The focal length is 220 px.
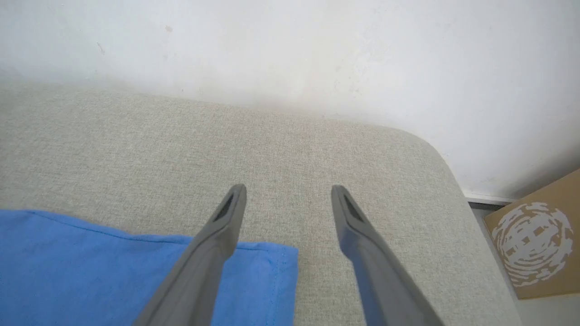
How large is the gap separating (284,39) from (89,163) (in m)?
0.294

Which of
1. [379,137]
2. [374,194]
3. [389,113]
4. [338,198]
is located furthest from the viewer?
[389,113]

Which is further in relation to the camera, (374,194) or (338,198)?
(374,194)

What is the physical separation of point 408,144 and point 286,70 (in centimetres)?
23.1

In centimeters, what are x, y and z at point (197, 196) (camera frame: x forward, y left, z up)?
(20.9, 8.5, -3.2)

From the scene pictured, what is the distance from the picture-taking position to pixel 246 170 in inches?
9.44

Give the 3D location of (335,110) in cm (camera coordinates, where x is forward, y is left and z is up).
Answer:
(44.2, -9.3, 10.2)

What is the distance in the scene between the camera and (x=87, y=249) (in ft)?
0.538

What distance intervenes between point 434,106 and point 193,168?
0.433 metres

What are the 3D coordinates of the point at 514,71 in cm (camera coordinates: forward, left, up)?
(34.7, -37.1, 15.0)

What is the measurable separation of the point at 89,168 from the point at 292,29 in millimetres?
304

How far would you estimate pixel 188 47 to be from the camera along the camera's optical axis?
0.353m

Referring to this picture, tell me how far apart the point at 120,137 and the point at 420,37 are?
417 millimetres

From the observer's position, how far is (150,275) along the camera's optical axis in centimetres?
16.0

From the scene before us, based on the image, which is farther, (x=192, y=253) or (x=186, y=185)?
(x=186, y=185)

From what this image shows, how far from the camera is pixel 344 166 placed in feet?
0.898

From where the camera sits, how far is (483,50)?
32.8cm

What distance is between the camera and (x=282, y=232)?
202 mm

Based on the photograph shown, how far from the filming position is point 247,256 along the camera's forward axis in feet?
0.593

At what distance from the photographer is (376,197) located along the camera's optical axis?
251 millimetres

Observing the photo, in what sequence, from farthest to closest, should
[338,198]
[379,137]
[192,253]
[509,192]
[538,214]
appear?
1. [509,192]
2. [538,214]
3. [379,137]
4. [338,198]
5. [192,253]

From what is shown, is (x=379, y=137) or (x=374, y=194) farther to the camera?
(x=379, y=137)

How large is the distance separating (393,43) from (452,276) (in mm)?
313
